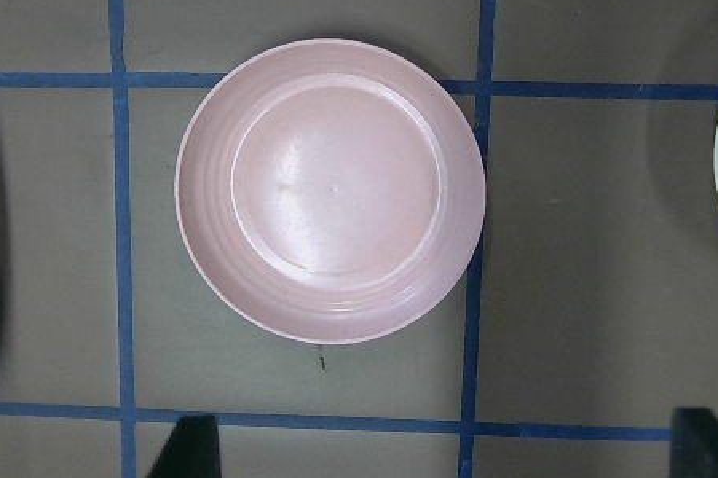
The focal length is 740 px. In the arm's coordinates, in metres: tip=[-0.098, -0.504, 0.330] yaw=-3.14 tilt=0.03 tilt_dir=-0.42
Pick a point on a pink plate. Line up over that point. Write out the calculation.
Pink plate: at (331, 176)
Going straight down, the gripper lands at: (417, 197)
Error right in the image ≈ -0.058 m
Error up in the image ≈ 0.015 m
Image right, in the arm's axes = (cos(yaw), sin(yaw)) = (cos(-3.14), sin(-3.14)) = (-1.000, -0.002)
Image up, in the arm's axes = (-sin(yaw), cos(yaw)) = (0.002, -1.000)
Move = error right × image right + error up × image up = -0.058 × (-1.000, -0.002) + 0.015 × (0.002, -1.000) = (0.058, -0.015) m
New position = tip + move = (-0.098, -0.504) + (0.058, -0.015) = (-0.040, -0.519) m
Length of the move = √(0.058² + (-0.015)²) = 0.060 m
Lined up already (within 0.02 m)? 0.060 ≥ 0.02, so no
